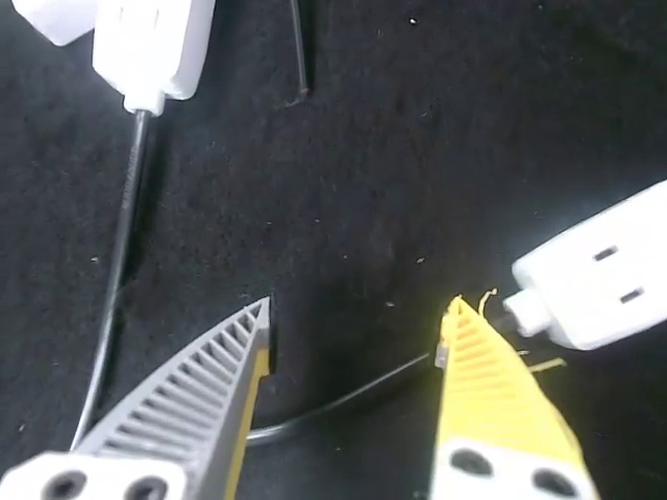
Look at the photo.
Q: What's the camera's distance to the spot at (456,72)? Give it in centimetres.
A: 15.1 cm.
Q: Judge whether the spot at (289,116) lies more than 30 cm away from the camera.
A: No.
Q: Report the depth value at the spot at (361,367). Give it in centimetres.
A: 13.9 cm.
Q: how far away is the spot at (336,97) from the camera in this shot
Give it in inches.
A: 6.1 in.
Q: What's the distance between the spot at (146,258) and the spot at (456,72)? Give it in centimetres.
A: 11.5 cm.
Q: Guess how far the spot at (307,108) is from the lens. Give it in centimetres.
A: 15.4 cm.
